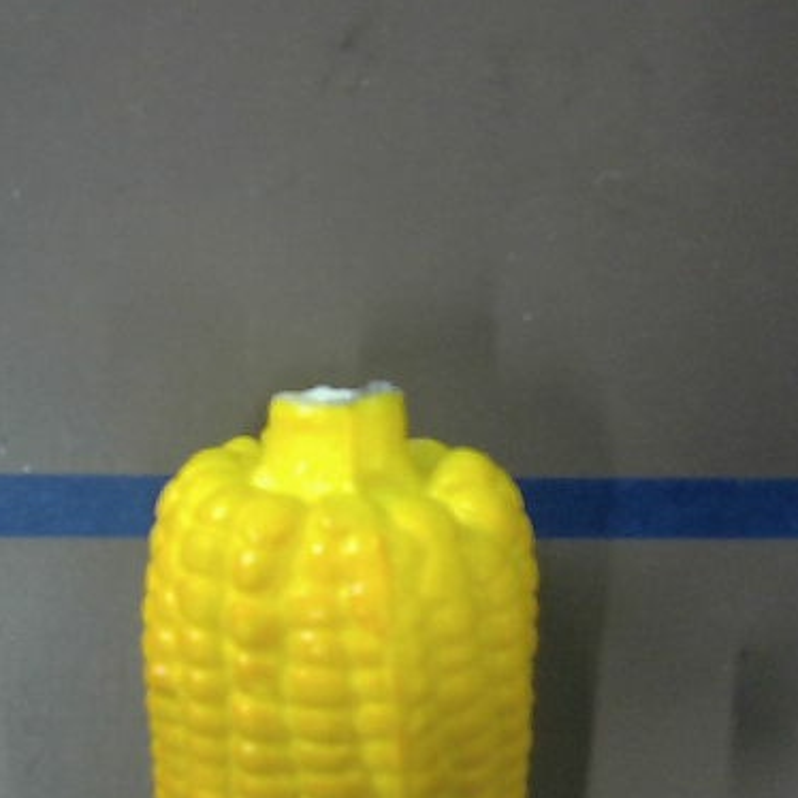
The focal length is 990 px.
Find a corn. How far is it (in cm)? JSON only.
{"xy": [340, 587], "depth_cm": 10.9}
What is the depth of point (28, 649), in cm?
15.8
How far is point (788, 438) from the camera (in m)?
0.153
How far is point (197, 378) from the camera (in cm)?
14.6
